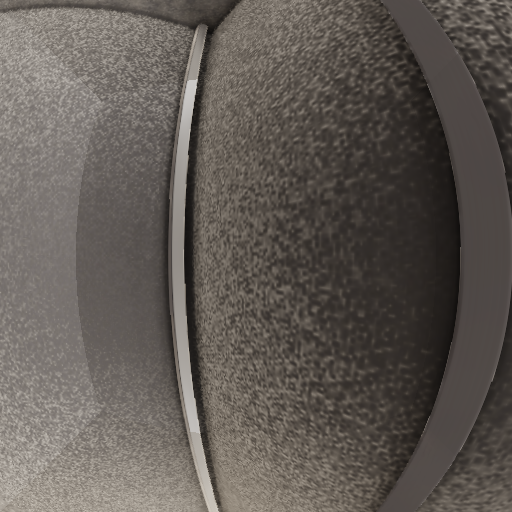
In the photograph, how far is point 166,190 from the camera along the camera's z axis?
48.3cm

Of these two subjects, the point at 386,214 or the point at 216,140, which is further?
the point at 216,140

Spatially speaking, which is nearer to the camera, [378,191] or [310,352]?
[378,191]

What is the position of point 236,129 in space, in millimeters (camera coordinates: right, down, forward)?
(-35, -228, 370)

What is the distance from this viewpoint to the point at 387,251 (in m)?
0.18

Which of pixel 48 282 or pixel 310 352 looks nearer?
pixel 310 352

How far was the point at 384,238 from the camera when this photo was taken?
17.9cm

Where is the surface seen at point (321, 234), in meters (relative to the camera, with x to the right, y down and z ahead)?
(0.069, -0.023, 0.235)

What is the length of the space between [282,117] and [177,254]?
13.48 inches

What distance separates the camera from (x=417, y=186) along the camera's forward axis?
15.0cm

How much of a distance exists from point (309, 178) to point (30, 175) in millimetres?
533

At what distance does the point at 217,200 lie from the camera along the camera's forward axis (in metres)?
0.42

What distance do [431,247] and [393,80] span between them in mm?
164

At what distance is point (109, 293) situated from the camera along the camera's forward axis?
1.341 ft

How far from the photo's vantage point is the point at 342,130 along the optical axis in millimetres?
205

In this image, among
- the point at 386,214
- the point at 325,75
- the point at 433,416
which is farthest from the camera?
the point at 325,75

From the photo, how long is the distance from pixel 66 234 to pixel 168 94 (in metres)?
0.42

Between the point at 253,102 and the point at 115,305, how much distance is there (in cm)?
47.6

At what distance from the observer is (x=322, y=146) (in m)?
0.23

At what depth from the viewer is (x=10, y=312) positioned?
0.26 metres

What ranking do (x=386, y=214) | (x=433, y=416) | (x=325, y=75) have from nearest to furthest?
(x=433, y=416)
(x=386, y=214)
(x=325, y=75)

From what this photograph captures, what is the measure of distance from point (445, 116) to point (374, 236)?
0.12 metres

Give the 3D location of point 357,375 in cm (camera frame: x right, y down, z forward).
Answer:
(10.2, 12.1, 19.4)
